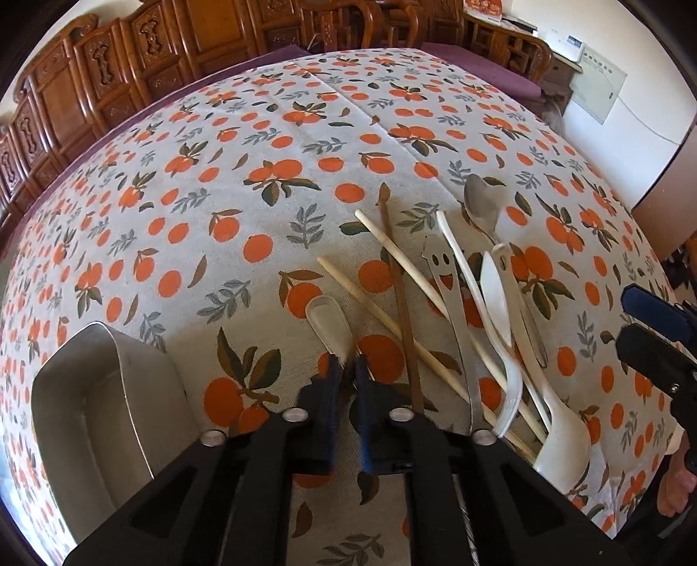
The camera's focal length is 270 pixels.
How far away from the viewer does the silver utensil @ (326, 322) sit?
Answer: Roughly 14.6 cm.
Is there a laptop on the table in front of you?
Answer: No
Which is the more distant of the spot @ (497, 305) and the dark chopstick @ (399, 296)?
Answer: The dark chopstick.
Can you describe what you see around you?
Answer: I see a table covered with a patterned cloth, with a loose pile of spoons, chopsticks and other utensils near my gripper. An open container sits to the left of them. Carved wooden seating stands behind the table.
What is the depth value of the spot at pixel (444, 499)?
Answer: Roughly 4.5 cm.
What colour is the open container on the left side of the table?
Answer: Grey
